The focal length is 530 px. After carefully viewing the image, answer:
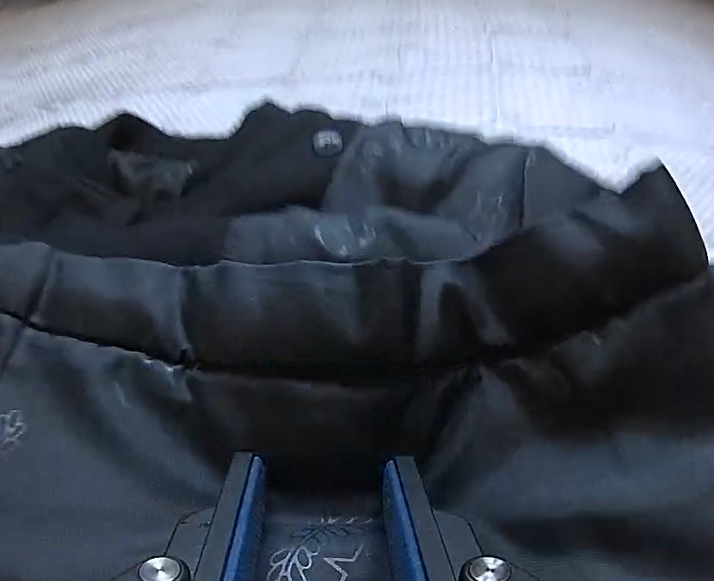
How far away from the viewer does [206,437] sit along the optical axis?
0.130 m

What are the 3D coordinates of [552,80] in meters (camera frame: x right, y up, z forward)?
(0.135, 0.145, 0.326)

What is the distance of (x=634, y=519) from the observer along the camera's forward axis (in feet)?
0.389

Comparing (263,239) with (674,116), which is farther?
(674,116)

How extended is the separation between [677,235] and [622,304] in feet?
0.084

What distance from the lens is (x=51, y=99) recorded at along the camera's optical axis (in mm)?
404

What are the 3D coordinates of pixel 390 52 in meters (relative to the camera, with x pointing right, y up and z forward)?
(0.027, 0.181, 0.375)

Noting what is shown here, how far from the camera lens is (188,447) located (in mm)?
128

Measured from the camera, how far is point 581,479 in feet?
0.415

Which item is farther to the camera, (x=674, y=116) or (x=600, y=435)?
(x=674, y=116)

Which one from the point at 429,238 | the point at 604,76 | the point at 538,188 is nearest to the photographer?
the point at 429,238

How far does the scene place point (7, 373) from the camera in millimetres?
136

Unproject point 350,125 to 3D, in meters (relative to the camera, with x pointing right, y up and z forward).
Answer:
(-0.002, 0.083, 0.256)

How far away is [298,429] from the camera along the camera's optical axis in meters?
0.130

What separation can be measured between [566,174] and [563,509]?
5.70 inches

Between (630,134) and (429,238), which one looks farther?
(630,134)

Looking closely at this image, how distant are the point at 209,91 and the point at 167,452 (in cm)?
31.3

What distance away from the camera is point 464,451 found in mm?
130

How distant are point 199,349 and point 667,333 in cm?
13.0

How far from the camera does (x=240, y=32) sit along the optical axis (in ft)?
1.409

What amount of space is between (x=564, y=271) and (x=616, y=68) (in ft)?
0.974

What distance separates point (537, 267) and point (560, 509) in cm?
6.3

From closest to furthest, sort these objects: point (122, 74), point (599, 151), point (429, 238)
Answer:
1. point (429, 238)
2. point (599, 151)
3. point (122, 74)
